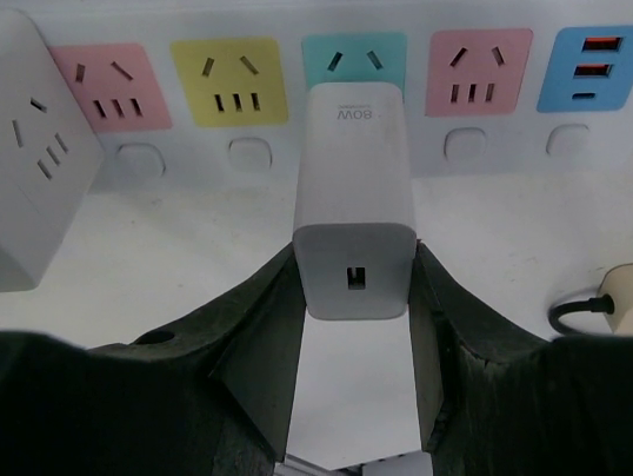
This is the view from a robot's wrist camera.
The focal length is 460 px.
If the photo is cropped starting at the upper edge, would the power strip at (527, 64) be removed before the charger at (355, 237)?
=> Yes.
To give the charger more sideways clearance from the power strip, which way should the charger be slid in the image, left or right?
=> Left.
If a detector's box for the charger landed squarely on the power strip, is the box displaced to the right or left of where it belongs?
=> Right.
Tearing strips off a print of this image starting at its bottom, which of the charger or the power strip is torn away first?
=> The charger.
